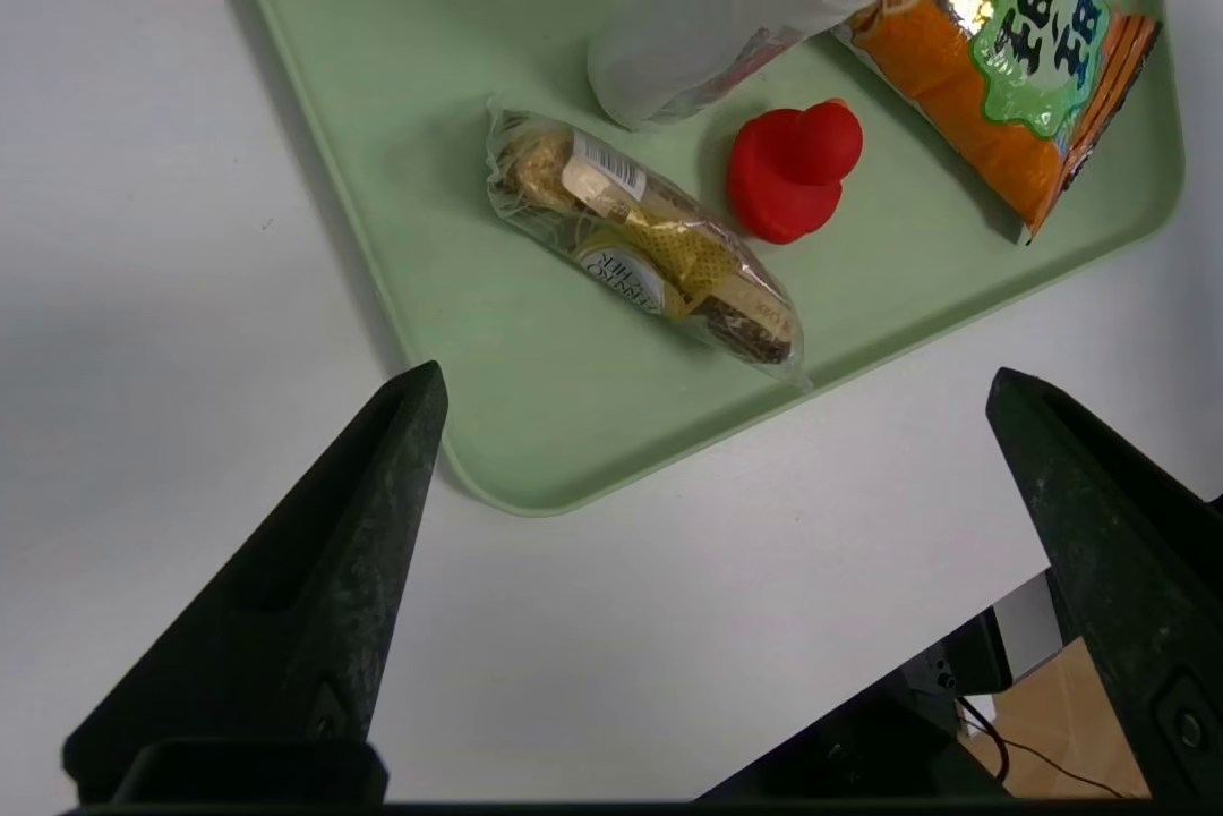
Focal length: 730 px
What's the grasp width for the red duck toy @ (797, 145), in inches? It's about 1.8 in across.
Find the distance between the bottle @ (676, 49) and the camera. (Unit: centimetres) Roughly 19.9 cm from the viewpoint.
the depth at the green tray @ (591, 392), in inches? Around 10.3 in.
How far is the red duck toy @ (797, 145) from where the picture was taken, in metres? Approximately 0.248 m.
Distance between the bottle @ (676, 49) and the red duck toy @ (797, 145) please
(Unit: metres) approx 0.065 m
